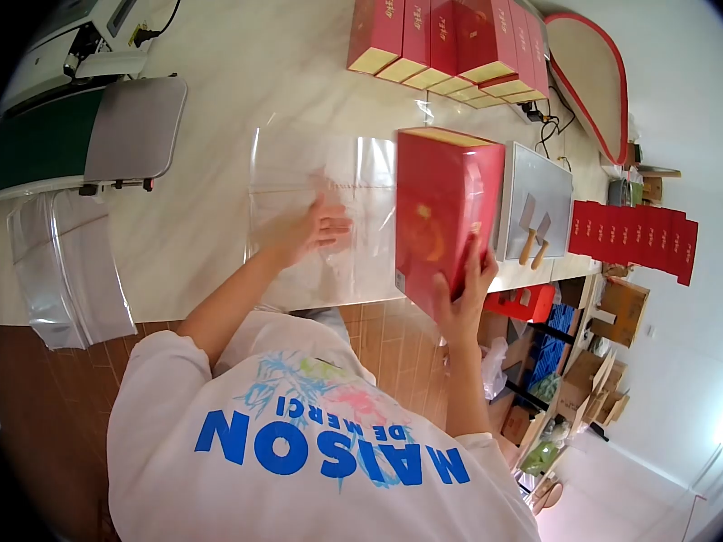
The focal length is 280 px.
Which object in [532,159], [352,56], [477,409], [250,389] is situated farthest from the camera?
[532,159]

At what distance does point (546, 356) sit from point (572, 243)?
82.50 inches

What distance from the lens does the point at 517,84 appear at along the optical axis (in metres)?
0.424

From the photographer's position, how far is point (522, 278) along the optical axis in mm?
917

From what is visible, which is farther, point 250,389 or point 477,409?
point 477,409

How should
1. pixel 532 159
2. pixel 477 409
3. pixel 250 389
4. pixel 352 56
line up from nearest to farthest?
pixel 250 389 < pixel 477 409 < pixel 352 56 < pixel 532 159

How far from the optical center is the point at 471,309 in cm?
33.6

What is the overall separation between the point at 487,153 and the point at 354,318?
4.153 ft

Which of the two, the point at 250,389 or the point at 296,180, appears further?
the point at 296,180

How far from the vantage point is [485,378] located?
1.719m

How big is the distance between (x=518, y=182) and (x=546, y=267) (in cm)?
59.9

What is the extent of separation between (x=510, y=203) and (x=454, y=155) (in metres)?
0.444

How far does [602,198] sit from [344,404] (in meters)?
1.810

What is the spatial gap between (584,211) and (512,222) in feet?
2.422

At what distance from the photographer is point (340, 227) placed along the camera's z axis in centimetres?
49.4

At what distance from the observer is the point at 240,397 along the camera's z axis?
0.697ft

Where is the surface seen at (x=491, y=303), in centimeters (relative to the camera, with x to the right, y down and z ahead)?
(90.4, 22.6, 178.3)

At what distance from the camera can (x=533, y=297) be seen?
154.4 centimetres

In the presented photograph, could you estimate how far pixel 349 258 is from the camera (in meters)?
0.596

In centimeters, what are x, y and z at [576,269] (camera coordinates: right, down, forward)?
(112.8, -0.8, 114.9)

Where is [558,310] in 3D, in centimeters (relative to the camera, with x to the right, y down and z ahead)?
(201.5, 41.1, 232.1)

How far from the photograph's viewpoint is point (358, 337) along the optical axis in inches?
59.36
